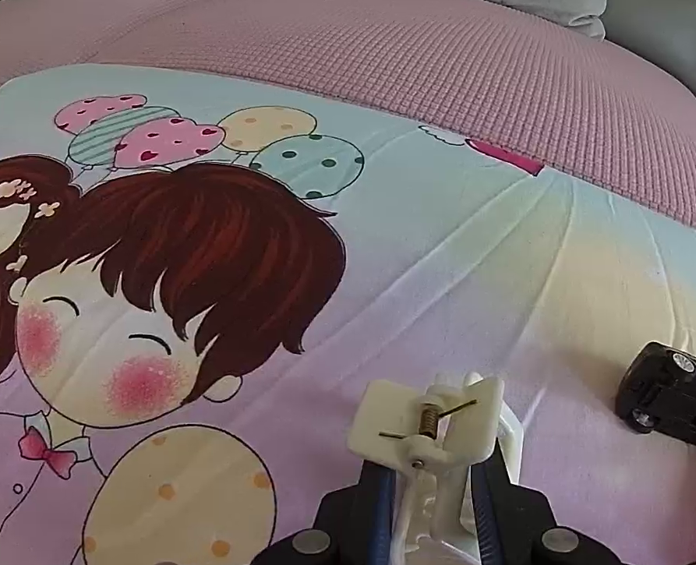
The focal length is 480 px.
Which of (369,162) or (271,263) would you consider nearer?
(271,263)

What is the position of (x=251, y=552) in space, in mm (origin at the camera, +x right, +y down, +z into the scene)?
(-31, 76, 121)

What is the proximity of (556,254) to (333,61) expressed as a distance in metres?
0.262

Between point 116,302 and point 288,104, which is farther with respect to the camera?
point 288,104

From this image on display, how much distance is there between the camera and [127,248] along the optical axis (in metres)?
0.192

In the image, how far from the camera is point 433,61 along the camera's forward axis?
383 millimetres

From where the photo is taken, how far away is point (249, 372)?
0.520 ft

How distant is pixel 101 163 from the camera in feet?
0.764

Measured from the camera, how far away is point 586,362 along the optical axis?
170mm

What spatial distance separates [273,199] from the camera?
220 mm

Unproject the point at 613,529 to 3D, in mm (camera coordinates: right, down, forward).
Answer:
(86, 81, 125)

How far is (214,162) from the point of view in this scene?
23.8cm

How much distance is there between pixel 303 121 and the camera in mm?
278

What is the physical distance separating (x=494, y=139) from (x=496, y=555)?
30.2cm

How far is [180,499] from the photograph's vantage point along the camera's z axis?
13.0cm

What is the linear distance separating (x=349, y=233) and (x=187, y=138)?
12.1 centimetres

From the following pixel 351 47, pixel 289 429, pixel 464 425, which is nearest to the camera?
pixel 464 425

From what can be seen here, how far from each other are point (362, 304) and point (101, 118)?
0.222 meters

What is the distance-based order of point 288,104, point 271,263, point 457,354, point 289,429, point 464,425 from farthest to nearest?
point 288,104 > point 271,263 > point 457,354 > point 289,429 > point 464,425

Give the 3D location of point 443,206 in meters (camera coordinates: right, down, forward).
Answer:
(0.045, -0.038, 0.229)

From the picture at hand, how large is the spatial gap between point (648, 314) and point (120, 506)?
229 mm

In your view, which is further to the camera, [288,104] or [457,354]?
[288,104]

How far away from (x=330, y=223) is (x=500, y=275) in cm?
7.8
